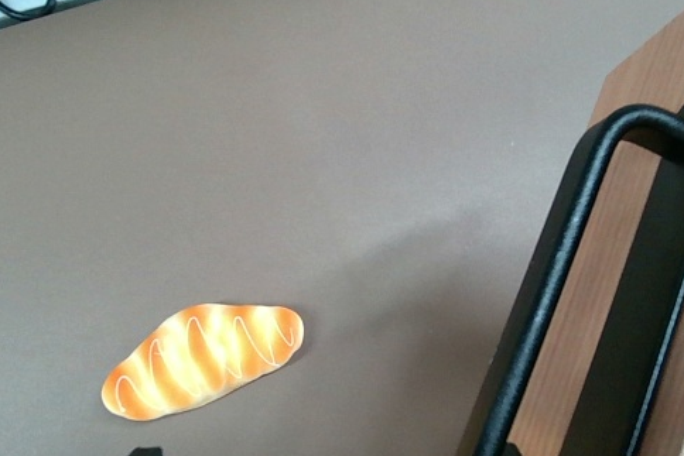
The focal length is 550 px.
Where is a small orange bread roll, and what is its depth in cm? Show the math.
Position in the image: (204, 357)
Edge pixels: (104, 402), (290, 309)
Apparent size = √((290 − 104)² + (402 − 309)²) = 208 px
Actual size ≈ 13.1 cm
Distance = focal length × actual size / apparent size = 550 × 13.1 / 208 = 34.6 cm
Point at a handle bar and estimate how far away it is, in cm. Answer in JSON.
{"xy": [556, 264], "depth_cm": 13.7}
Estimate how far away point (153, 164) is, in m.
0.386
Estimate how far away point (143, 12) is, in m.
0.400
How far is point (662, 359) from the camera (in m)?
0.142
